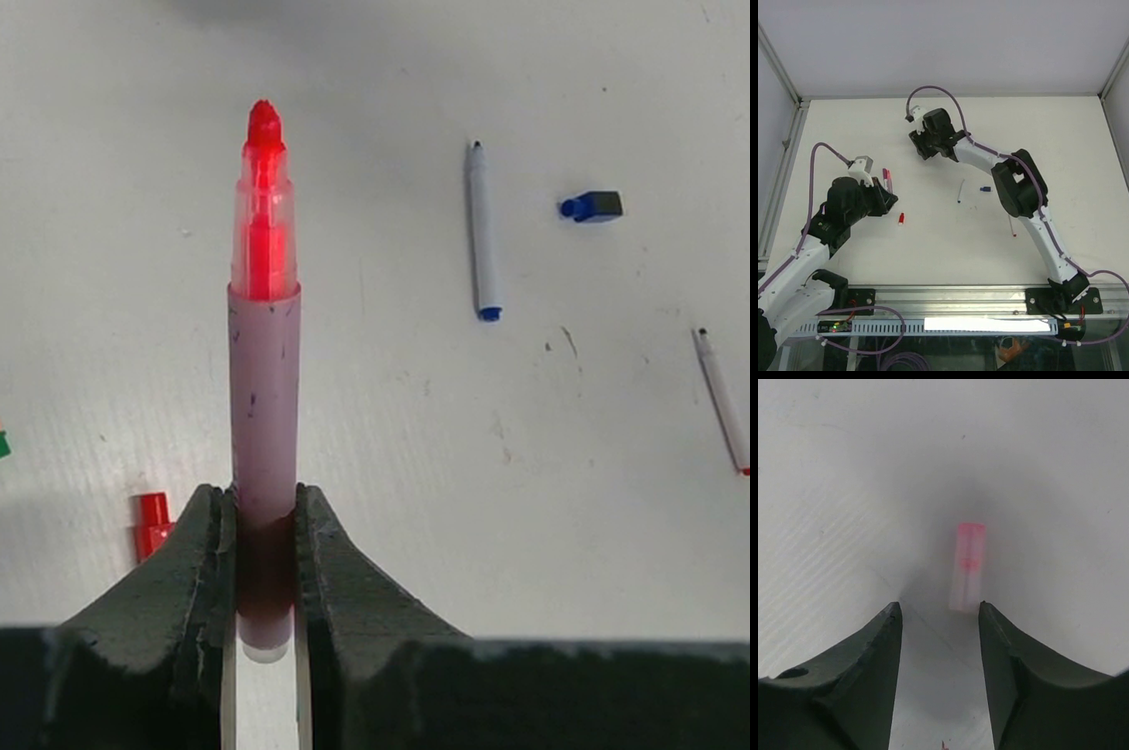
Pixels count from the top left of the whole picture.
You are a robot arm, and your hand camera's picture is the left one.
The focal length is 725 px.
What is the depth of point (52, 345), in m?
0.242
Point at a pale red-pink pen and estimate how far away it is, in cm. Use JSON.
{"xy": [266, 358], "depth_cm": 11.1}
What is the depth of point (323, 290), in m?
0.293
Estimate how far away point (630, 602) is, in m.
0.351
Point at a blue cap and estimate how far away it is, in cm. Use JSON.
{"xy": [592, 206], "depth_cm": 35.9}
